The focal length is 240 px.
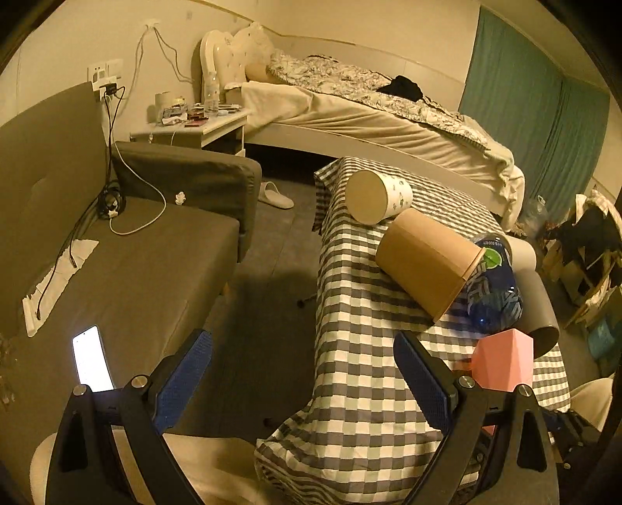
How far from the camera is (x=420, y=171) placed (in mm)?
1122

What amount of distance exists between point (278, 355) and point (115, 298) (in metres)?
0.466

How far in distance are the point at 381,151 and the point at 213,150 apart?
0.847 metres

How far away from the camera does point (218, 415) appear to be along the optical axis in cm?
50.6

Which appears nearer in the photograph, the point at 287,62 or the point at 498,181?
the point at 498,181

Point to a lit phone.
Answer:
(92, 359)

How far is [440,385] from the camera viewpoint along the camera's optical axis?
0.216 feet

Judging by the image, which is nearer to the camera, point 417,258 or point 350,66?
point 417,258

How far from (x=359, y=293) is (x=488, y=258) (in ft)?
0.514

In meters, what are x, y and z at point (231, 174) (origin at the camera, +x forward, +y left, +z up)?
(0.567, 0.183, 0.236)

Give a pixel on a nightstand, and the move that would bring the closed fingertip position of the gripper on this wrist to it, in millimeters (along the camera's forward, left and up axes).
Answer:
(194, 132), offset (556, 378, 505)

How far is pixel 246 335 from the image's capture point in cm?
68.8

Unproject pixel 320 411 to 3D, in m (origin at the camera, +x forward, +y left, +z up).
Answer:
(0.148, -0.013, -0.104)

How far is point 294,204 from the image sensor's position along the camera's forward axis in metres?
1.213

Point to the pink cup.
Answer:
(504, 365)

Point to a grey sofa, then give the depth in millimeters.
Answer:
[117, 256], 451 millimeters

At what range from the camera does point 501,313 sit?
0.584ft

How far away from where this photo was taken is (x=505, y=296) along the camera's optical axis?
17.2cm

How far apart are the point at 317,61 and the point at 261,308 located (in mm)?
1849

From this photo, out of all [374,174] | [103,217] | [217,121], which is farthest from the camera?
[217,121]

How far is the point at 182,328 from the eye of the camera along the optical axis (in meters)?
0.397

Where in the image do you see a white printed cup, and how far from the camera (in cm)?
(379, 196), 26.8 cm

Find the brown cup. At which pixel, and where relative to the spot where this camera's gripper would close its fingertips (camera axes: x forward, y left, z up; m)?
[428,260], offset (0.050, -0.106, 0.039)
